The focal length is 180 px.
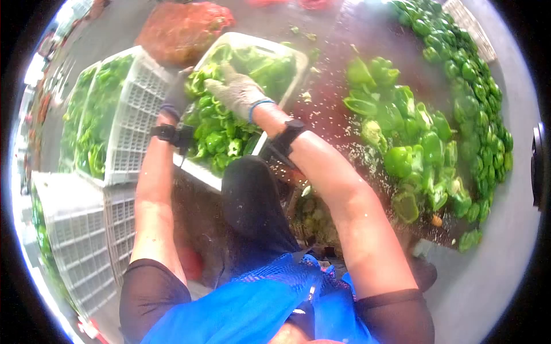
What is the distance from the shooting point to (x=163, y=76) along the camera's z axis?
21.91 inches

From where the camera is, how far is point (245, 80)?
29.3 centimetres

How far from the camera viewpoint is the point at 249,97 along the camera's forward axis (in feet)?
0.912

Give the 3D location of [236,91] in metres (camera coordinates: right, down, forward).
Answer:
(-0.072, -0.131, 0.282)

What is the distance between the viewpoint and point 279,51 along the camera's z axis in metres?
0.523

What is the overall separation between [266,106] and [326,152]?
122mm

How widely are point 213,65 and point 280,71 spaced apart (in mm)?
220

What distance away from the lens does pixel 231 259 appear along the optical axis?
1.163 ft

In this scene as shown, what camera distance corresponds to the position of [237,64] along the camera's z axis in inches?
20.56

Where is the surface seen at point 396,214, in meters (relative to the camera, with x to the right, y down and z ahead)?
(0.346, 0.142, 0.413)

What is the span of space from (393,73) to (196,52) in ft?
2.525

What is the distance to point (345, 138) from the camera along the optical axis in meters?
0.423

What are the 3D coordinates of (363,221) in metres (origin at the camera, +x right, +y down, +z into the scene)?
(0.108, 0.070, 0.195)

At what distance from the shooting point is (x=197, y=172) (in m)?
0.524

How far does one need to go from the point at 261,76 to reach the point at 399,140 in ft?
1.535

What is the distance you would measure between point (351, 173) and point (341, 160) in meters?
0.023

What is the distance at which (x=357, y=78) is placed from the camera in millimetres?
373

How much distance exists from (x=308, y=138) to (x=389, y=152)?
0.280m
